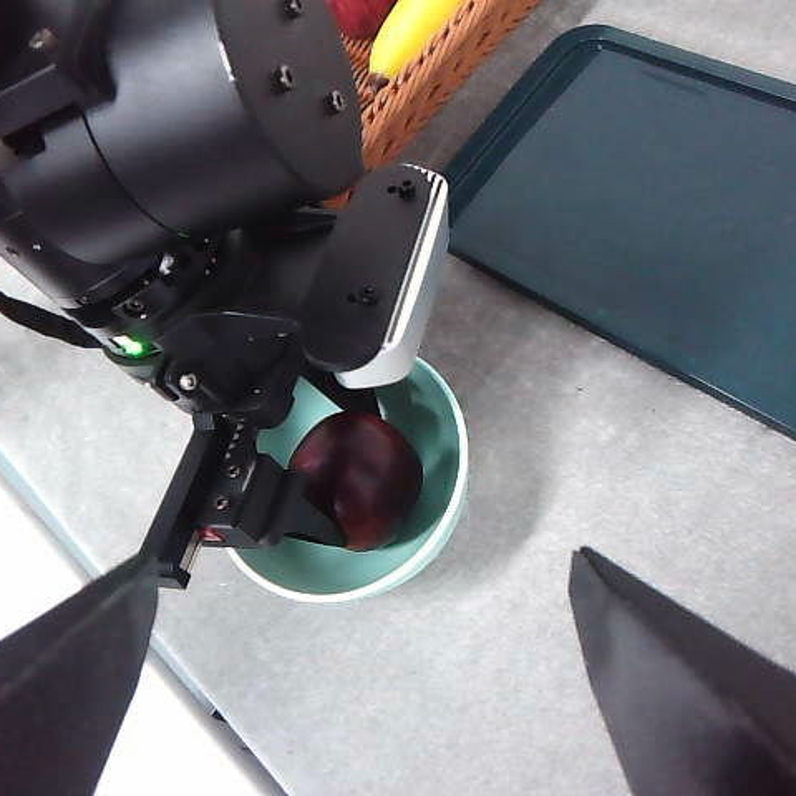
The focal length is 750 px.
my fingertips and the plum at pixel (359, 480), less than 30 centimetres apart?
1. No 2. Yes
2.

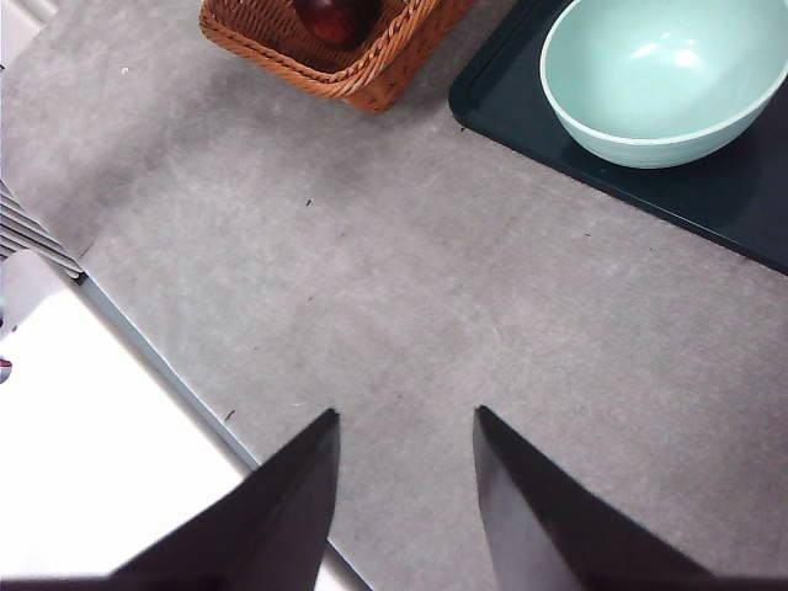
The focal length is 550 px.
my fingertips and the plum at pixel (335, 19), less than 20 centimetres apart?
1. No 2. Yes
1.

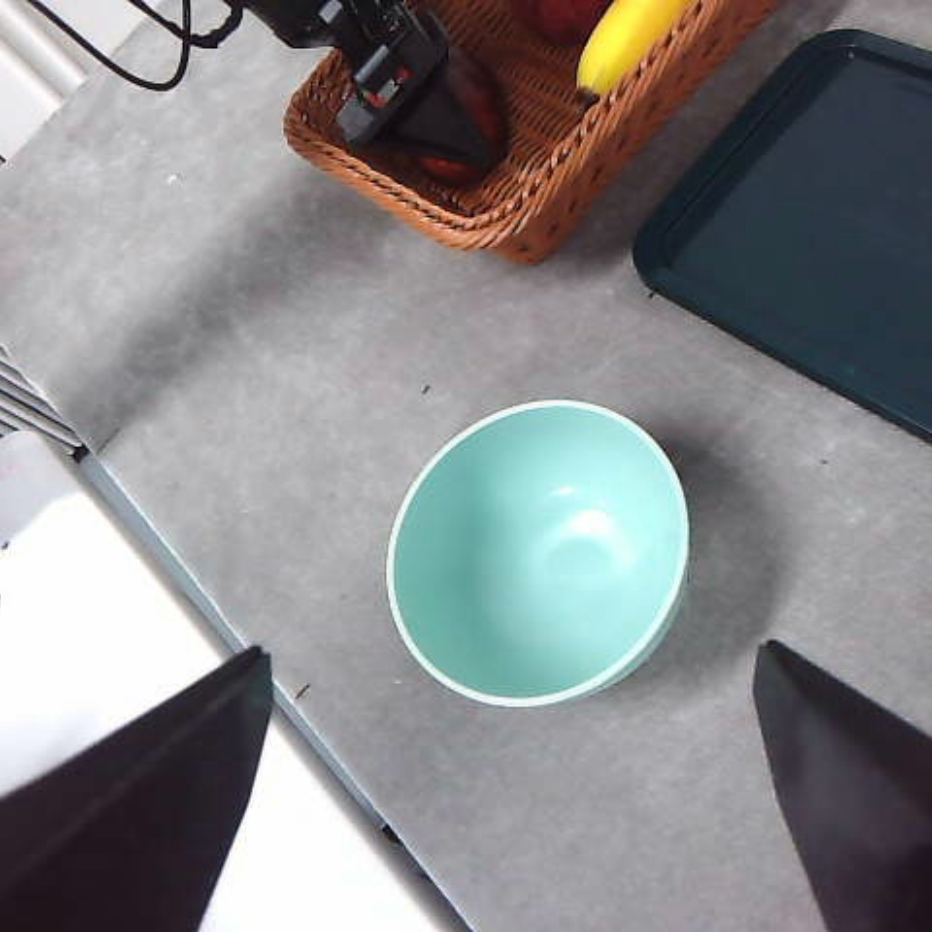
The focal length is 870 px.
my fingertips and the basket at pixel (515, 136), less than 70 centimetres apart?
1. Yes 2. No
1.

